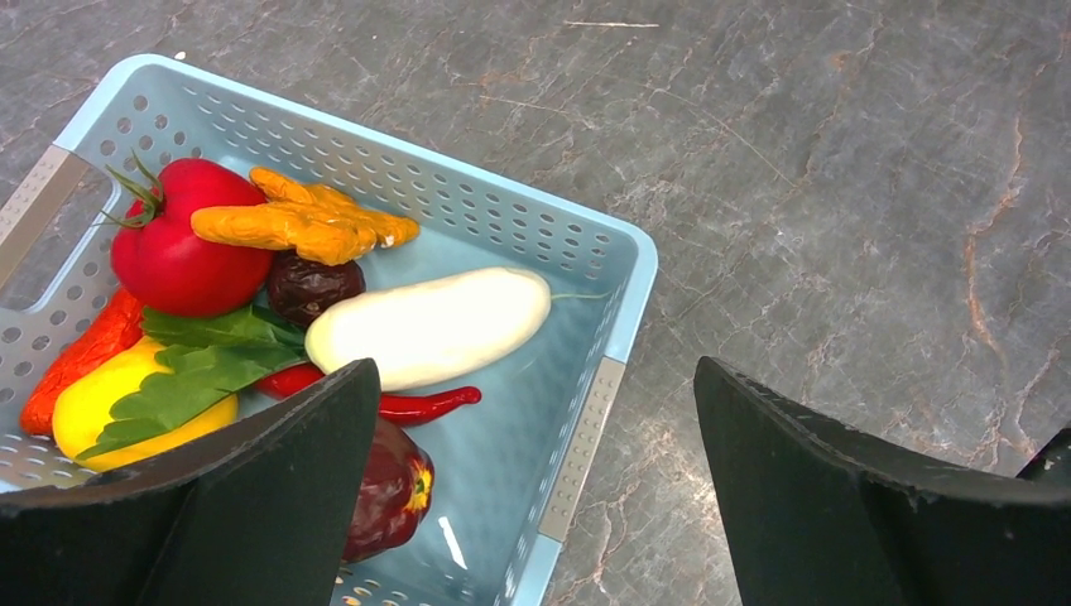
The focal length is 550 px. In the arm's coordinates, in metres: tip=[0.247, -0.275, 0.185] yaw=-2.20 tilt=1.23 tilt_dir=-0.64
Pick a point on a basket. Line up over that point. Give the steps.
Basket: at (510, 447)
Going straight down, the gripper lands at: (535, 438)
Offset right in the image ~ -0.014 m
Offset up in the image ~ -0.005 m
Image right, in the arm's axes = (cos(yaw), sin(yaw)) = (cos(-2.20), sin(-2.20)) = (-0.589, -0.808)
Image up, in the arm's axes = (-sin(yaw), cos(yaw)) = (0.808, -0.589)
Move = offset right * image right + offset up * image up = -0.014 * (-0.589, -0.808) + (-0.005) * (0.808, -0.589) = (0.004, 0.014) m
Goal = tip + move = (0.247, -0.275) + (0.004, 0.014) = (0.251, -0.261) m
Length of the move = sqrt(0.004**2 + 0.014**2) = 0.015 m
Lined up before moving (within 0.02 m)? 0.015 < 0.02, so yes
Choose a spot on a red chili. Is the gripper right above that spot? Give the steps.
Red chili: at (407, 410)
Going straight down, the gripper lands at: (535, 438)
Offset right in the image ~ -0.068 m
Offset up in the image ~ 0.012 m
Image right, in the arm's axes = (cos(yaw), sin(yaw)) = (cos(-2.20), sin(-2.20)) = (-0.589, -0.808)
Image up, in the arm's axes = (-sin(yaw), cos(yaw)) = (0.808, -0.589)
Move = offset right * image right + offset up * image up = -0.068 * (-0.589, -0.808) + 0.012 * (0.808, -0.589) = (0.050, 0.048) m
Goal = tip + move = (0.247, -0.275) + (0.050, 0.048) = (0.297, -0.227) m
Length of the move = sqrt(0.050**2 + 0.048**2) = 0.069 m
Lined up (within 0.02 m)? 0.069 >= 0.02, so no
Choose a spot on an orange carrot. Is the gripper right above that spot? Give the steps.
Orange carrot: at (113, 333)
Going straight down, the gripper lands at: (535, 438)
Offset right in the image ~ -0.227 m
Offset up in the image ~ 0.052 m
Image right, in the arm's axes = (cos(yaw), sin(yaw)) = (cos(-2.20), sin(-2.20)) = (-0.589, -0.808)
Image up, in the arm's axes = (-sin(yaw), cos(yaw)) = (0.808, -0.589)
Move = offset right * image right + offset up * image up = -0.227 * (-0.589, -0.808) + 0.052 * (0.808, -0.589) = (0.176, 0.153) m
Goal = tip + move = (0.247, -0.275) + (0.176, 0.153) = (0.423, -0.122) m
Length of the move = sqrt(0.176**2 + 0.153**2) = 0.233 m
Lined up (within 0.02 m)? 0.233 >= 0.02, so no
